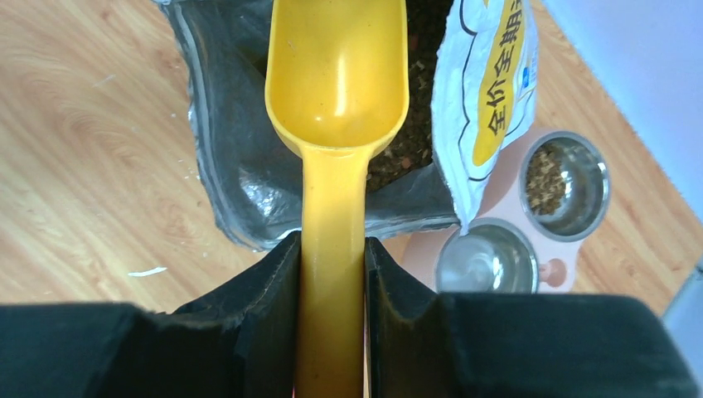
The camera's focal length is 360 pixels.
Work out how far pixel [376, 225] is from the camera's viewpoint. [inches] Approx. 9.0 in
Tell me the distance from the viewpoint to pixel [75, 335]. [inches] Approx. 1.3 in
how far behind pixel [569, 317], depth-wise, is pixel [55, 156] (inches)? Approx. 12.0 in
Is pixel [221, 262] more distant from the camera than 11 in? Yes
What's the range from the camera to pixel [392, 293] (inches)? Approx. 3.2 in
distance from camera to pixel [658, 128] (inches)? Approx. 20.2 in
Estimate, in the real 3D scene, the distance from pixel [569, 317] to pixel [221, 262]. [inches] Approx. 14.9 in
